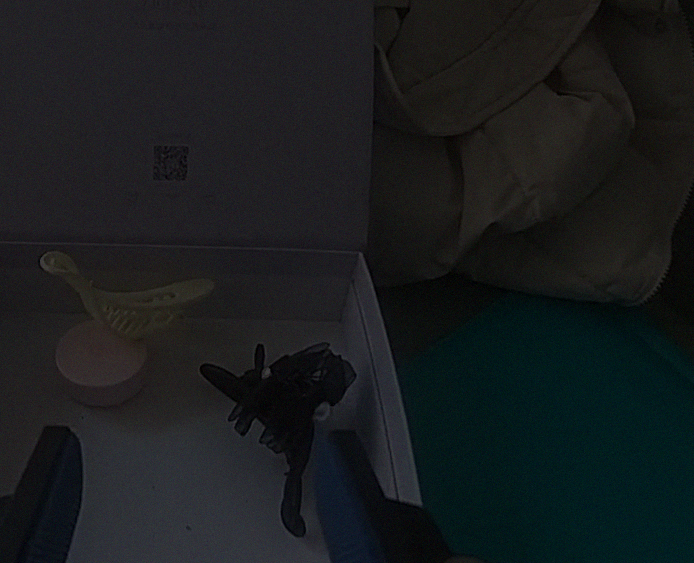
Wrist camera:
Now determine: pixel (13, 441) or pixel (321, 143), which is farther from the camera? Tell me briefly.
Pixel (321, 143).
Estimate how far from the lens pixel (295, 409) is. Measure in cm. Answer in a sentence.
The depth is 31.6 centimeters.
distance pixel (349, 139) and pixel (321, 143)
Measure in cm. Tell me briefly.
About 1.6 centimeters.
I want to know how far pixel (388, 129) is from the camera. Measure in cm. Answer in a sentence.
It's roughly 40.6 centimeters from the lens.
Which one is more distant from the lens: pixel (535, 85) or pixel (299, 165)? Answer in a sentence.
Pixel (535, 85) is more distant.
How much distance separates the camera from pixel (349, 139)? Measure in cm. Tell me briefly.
Approximately 37.3 centimeters.
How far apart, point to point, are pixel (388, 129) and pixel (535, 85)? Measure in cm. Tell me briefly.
roughly 11.6 centimeters
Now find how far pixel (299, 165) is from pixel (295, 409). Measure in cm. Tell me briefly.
Straight line: 13.7 centimeters.
